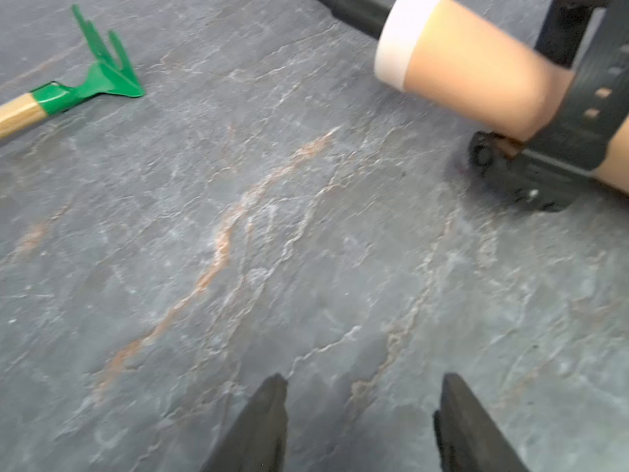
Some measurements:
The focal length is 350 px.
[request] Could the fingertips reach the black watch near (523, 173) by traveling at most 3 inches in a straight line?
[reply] no
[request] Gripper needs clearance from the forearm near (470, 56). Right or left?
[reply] left
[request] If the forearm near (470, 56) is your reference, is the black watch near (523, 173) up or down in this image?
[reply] down
